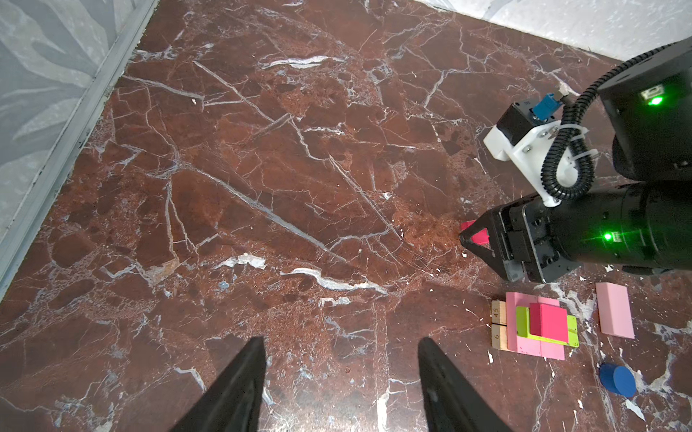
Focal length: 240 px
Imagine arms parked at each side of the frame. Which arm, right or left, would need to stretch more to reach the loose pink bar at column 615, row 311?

left

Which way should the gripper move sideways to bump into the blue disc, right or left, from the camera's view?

right

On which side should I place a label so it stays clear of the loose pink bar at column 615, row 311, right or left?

left

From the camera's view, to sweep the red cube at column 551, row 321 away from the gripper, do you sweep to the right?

yes

